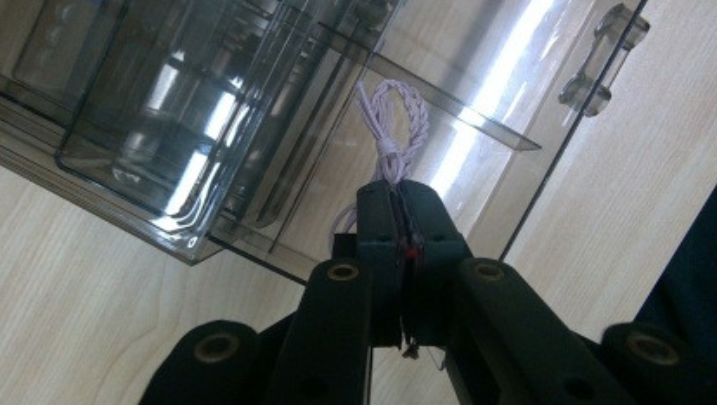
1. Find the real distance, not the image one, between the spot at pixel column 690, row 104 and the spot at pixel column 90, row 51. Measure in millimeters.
That's roughly 324 millimeters.
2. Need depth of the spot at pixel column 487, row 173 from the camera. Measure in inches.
8.2 inches.
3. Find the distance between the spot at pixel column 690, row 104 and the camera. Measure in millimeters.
It's roughly 206 millimeters from the lens.
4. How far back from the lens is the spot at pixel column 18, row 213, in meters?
Estimated at 0.207 meters.
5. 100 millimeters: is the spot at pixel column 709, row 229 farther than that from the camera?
yes
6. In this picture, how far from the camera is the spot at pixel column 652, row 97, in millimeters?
Depth: 205 millimeters.
